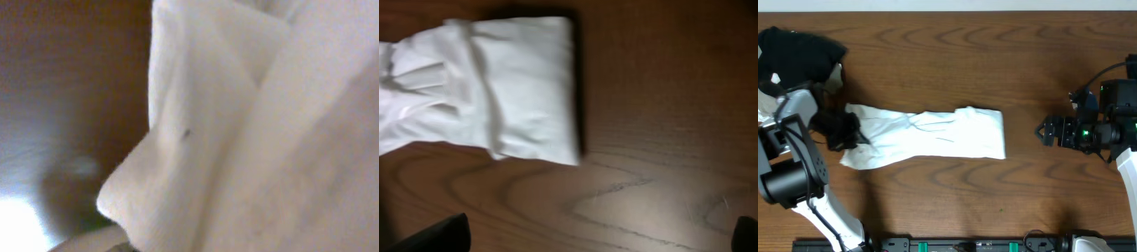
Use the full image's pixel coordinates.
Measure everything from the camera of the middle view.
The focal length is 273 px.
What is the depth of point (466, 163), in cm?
35.3
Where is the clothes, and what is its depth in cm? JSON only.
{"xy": [503, 87], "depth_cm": 27.7}
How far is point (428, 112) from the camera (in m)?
0.337
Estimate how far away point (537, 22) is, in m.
0.259
